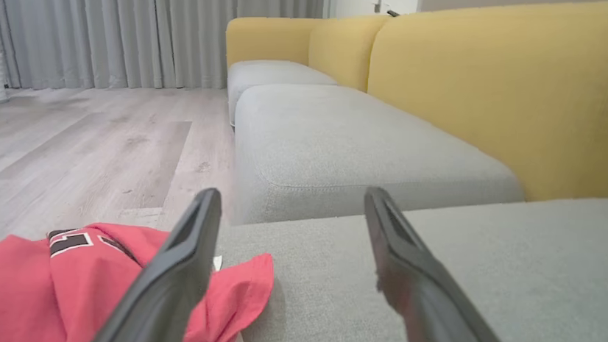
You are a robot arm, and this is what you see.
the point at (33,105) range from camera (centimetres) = 254
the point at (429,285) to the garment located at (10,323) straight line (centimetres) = 20
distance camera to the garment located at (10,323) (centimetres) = 17
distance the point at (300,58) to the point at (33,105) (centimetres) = 202
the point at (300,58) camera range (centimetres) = 276
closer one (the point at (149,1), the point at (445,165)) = point at (445,165)
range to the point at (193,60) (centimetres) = 339
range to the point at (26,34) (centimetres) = 300
